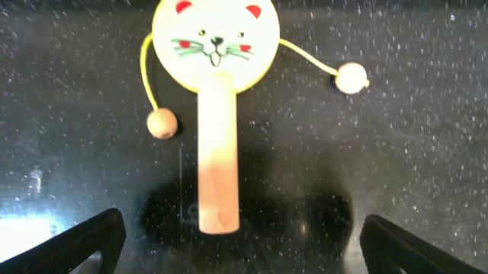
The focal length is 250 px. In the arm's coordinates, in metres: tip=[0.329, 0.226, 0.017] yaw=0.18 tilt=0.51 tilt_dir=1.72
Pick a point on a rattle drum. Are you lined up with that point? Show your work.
Rattle drum: at (217, 46)
Spot straight below the gripper: (243, 215)
Error right in the picture: about -0.012 m
Error up in the picture: about 0.066 m
Picture right, in the arm's axes = (cos(yaw), sin(yaw)) = (cos(0.18), sin(0.18)) = (0.984, 0.179)
Picture up, in the arm's axes = (-sin(yaw), cos(yaw)) = (-0.179, 0.984)
Move = error right * picture right + error up * picture up = -0.012 * (0.984, 0.179) + 0.066 * (-0.179, 0.984) = (-0.024, 0.063) m
Target = tip + move = (0.329, 0.226) + (-0.024, 0.063) = (0.305, 0.289) m
Distance to move = sqrt((-0.024)^2 + 0.063^2) = 0.067 m
Lined up (within 0.02 m)? 0.067 >= 0.02, so no
